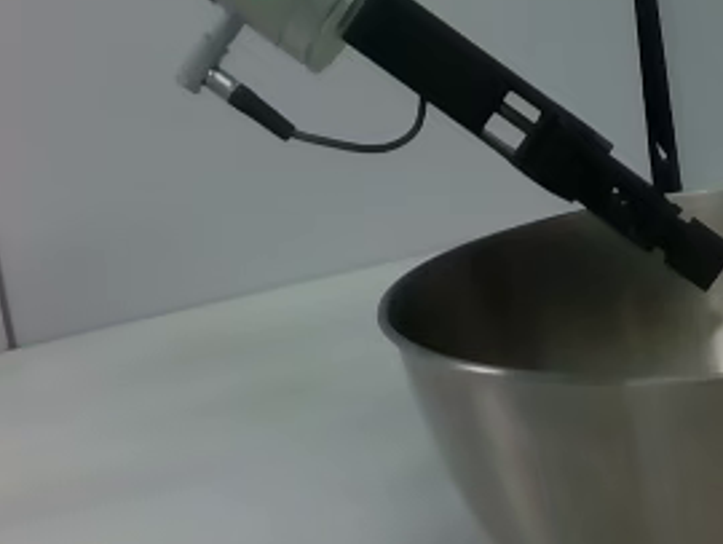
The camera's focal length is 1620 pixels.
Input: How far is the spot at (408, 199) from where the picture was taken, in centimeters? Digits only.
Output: 103.9
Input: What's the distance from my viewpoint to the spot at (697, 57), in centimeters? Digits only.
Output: 102.7
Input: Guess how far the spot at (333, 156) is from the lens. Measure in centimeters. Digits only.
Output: 101.5
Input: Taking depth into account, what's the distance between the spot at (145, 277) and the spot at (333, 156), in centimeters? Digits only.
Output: 13.5
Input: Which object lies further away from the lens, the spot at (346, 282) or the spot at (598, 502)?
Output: spot at (346, 282)
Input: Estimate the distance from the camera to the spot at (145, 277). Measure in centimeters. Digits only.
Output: 98.8
